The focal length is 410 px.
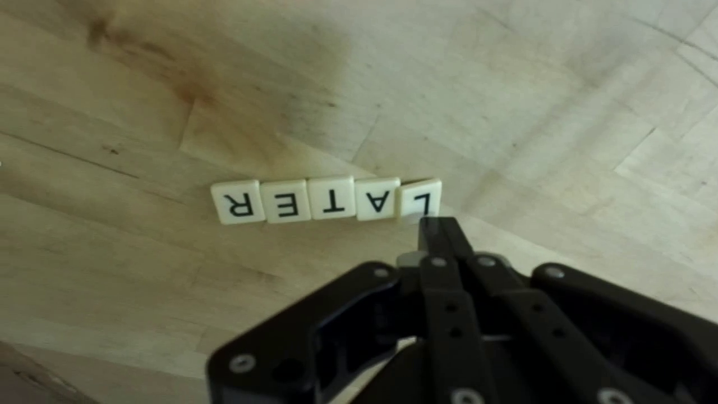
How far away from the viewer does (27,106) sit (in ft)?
0.458

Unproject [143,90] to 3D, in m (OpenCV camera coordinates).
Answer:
(-0.075, -0.039, 0.140)

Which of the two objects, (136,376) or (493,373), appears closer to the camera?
(493,373)

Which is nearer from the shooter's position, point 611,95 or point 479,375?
point 479,375

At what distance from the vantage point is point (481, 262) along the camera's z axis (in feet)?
0.418

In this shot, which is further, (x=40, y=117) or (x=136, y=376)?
(x=136, y=376)

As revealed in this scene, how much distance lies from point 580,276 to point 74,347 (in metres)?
0.236

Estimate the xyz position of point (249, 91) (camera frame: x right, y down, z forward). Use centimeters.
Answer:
(-3.9, -3.9, 14.4)

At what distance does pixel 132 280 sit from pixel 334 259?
93 mm

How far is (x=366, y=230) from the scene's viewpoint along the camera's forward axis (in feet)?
0.609

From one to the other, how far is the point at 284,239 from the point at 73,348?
5.16 inches

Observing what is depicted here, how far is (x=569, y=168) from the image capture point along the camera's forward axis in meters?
0.176

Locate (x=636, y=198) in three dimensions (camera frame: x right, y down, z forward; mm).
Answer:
(126, -3, 189)

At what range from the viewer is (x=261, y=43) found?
0.443 ft

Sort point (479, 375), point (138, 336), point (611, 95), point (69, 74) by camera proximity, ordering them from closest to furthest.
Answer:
point (479, 375) < point (69, 74) < point (611, 95) < point (138, 336)

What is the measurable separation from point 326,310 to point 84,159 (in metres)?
0.115

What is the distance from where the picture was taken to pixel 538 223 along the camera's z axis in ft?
0.632

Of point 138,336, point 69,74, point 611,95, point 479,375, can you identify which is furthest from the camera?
point 138,336

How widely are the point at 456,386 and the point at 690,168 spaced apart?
0.578 ft

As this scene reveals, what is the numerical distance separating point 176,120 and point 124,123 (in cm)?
1.8

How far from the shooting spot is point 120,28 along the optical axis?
0.128 metres

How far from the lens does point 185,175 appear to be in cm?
16.1

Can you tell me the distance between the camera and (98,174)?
6.16 inches
